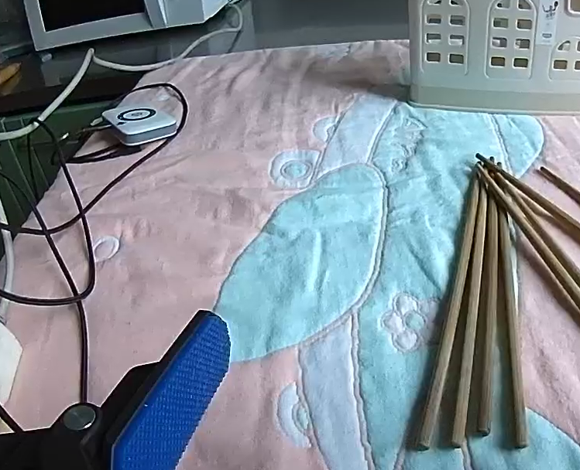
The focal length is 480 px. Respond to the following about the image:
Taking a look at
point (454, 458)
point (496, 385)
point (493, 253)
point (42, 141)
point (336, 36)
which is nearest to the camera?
point (454, 458)

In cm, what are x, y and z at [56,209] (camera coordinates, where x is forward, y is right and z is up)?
(40.6, -21.9, 1.6)

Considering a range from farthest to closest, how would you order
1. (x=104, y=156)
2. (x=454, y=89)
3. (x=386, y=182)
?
(x=104, y=156), (x=454, y=89), (x=386, y=182)

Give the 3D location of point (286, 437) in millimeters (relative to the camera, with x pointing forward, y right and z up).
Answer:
(225, -6, -101)

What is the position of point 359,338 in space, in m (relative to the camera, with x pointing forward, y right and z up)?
(0.263, 0.037, -0.059)

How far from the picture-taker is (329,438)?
221 mm

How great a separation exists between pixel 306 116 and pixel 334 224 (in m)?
0.168

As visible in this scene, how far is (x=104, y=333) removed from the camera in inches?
11.52

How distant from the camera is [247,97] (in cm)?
51.7

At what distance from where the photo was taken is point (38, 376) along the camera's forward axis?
27.1 cm

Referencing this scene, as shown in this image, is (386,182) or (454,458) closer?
(454,458)

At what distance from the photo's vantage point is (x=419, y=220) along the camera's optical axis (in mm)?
324

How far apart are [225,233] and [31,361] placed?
172 mm

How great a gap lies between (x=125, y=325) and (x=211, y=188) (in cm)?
14.3

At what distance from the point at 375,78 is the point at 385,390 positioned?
0.384 meters

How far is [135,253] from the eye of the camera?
1.131ft

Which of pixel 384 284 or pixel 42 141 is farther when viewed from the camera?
pixel 42 141

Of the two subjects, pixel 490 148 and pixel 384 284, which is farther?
pixel 490 148

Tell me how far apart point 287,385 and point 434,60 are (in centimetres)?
32.9

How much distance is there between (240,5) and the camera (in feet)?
3.056

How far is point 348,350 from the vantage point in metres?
0.258

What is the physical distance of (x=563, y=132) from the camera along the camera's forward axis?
37.8 centimetres

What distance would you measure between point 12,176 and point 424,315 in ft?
3.065
